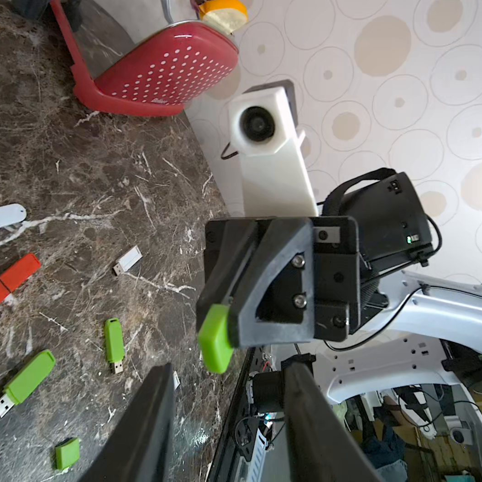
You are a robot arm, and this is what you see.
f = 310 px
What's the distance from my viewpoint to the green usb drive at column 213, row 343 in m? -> 0.114
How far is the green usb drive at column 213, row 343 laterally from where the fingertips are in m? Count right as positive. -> -0.005
